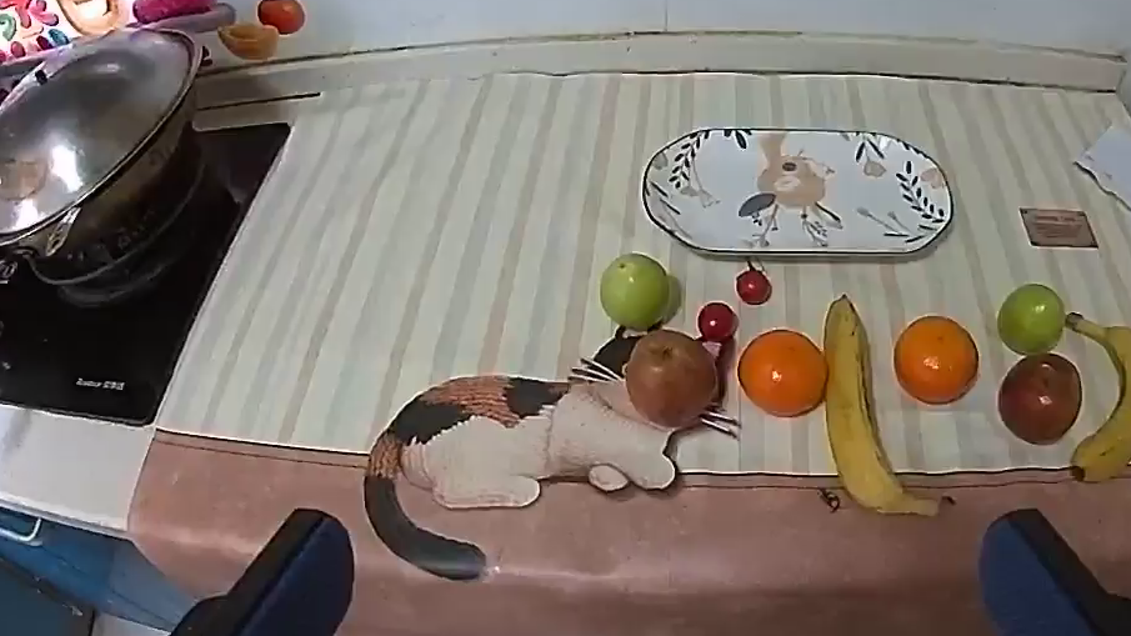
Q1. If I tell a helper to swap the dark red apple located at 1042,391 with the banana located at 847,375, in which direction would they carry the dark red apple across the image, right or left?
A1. left

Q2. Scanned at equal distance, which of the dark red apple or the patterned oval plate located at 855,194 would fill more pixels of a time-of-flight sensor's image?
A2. the patterned oval plate

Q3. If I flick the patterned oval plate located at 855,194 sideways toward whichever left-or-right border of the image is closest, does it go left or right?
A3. right

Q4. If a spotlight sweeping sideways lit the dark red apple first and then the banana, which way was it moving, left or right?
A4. left

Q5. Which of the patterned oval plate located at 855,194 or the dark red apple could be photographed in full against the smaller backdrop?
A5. the dark red apple

